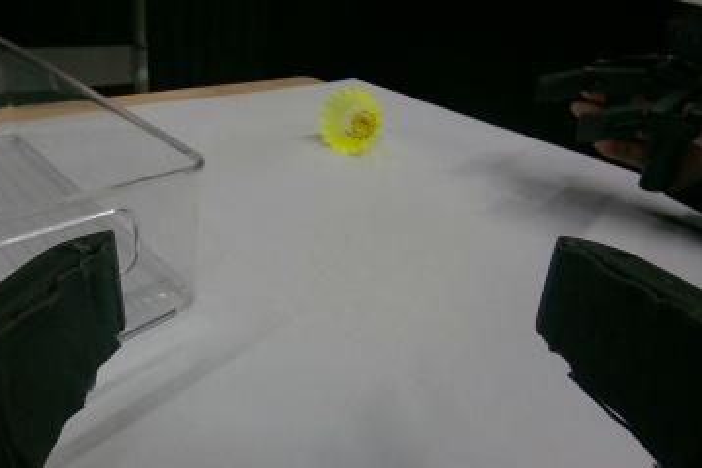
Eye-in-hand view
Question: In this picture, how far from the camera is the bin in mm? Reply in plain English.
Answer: 261 mm from the camera.

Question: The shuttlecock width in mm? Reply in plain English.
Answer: Looks like 63 mm.

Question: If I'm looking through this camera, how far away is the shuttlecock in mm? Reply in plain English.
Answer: About 421 mm from the camera.

